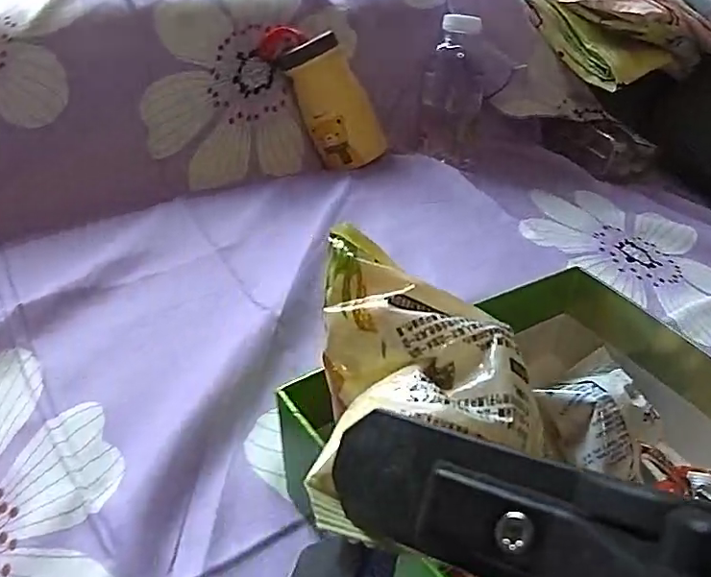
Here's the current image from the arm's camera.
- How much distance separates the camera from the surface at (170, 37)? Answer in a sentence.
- Looking through the camera, the surface at (170, 37) is about 50.7 centimeters away.
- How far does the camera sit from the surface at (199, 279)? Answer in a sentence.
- From the lens, the surface at (199, 279) is about 40.8 centimeters away.
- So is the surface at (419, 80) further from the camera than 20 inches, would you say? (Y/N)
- Y.
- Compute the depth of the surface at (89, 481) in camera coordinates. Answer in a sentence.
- From the viewpoint of this photo, the surface at (89, 481) is 26.7 centimeters away.
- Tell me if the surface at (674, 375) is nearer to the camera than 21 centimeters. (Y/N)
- N.
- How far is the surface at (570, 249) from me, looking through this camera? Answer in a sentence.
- In this image, the depth of the surface at (570, 249) is roughly 48.8 centimeters.
